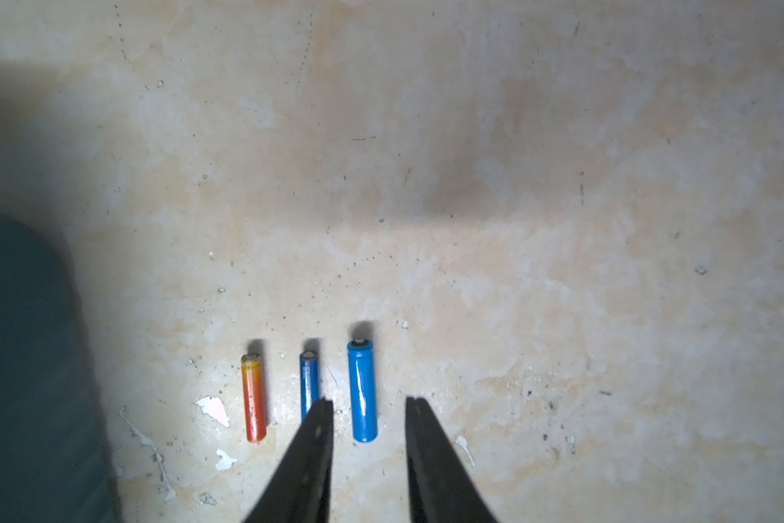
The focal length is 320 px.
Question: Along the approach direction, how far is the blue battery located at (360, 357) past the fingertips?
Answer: 5.9 centimetres.

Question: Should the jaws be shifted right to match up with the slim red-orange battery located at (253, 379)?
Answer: Nope.

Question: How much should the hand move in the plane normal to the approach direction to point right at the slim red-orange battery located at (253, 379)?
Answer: 5.4 centimetres left, 4.8 centimetres down.

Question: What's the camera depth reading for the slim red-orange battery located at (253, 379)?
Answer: 16.6 centimetres.

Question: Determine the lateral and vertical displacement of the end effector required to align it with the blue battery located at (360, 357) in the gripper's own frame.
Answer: 0.2 centimetres right, 3.7 centimetres down.

